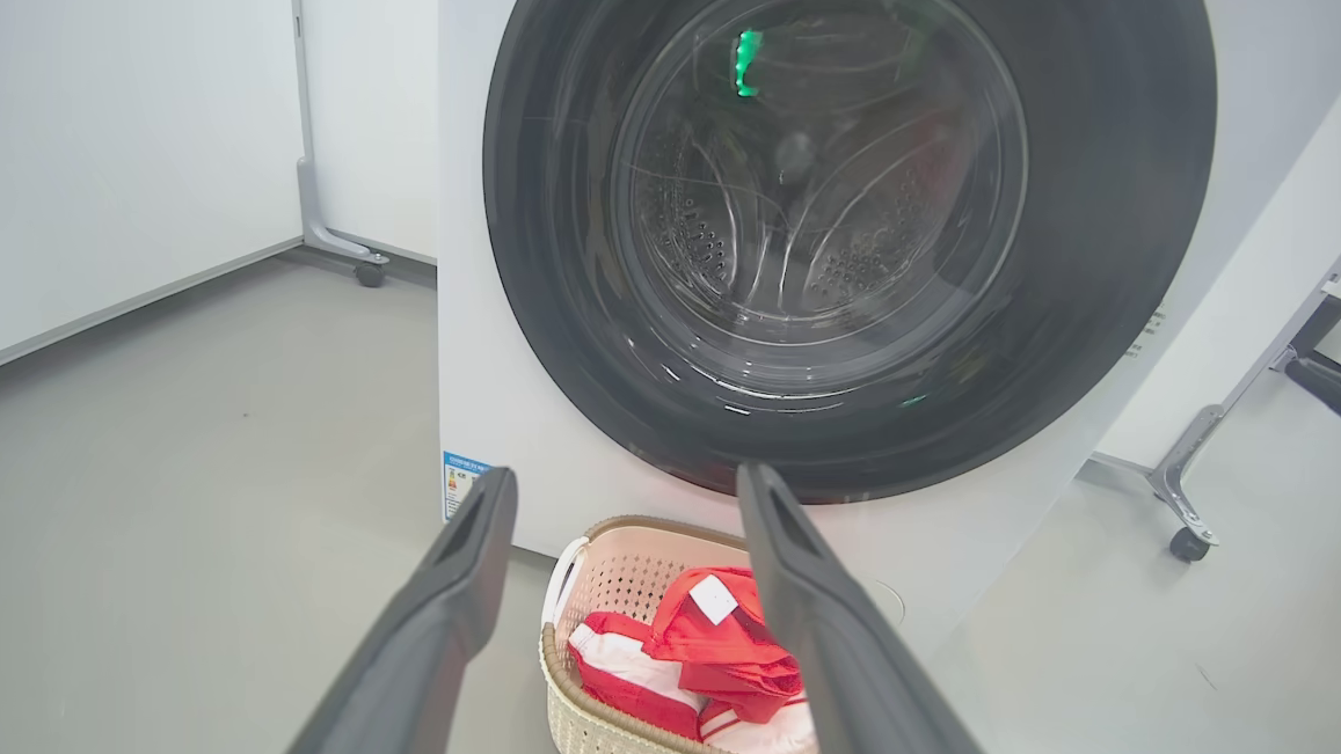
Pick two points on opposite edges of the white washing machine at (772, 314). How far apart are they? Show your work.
True size ≈ 61.8 cm
Edge pixels: (439, 314), (1186, 314)
Size in the image = 1186 − 439 = 747 px
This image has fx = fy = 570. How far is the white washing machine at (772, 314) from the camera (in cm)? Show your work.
Depth = focal length × true size ÷ size in the image = 570 × 61.8 ÷ 747 = 47.2 cm
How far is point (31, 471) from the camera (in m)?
0.554
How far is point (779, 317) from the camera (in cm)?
52.3
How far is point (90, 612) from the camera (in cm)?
46.8
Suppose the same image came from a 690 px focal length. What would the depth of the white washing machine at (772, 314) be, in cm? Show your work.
Depth = focal length × true size ÷ size in the image = 690 × 61.8 ÷ 747 = 57.1 cm
